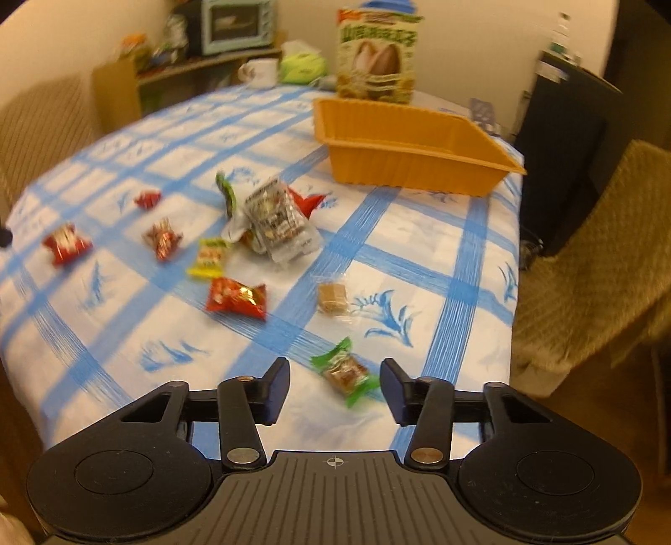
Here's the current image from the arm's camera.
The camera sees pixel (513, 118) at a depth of 104 cm.
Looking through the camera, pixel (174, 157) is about 41 cm away.
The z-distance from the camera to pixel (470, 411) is 8 cm.
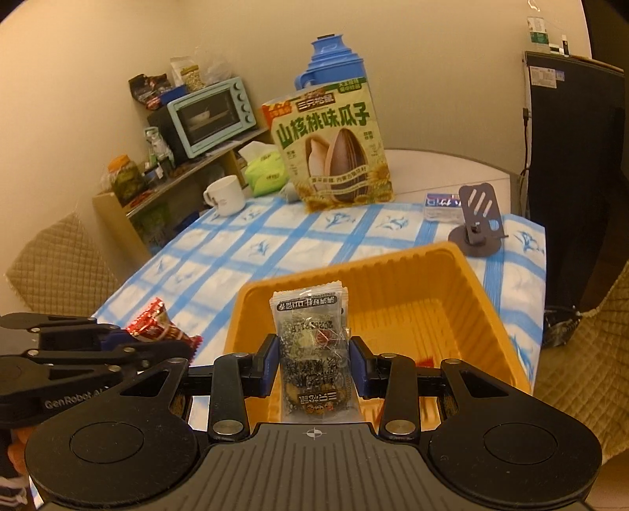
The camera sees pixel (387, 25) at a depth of 79 cm.
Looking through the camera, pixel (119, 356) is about 12 cm away.
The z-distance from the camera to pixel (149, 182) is 111 cm.
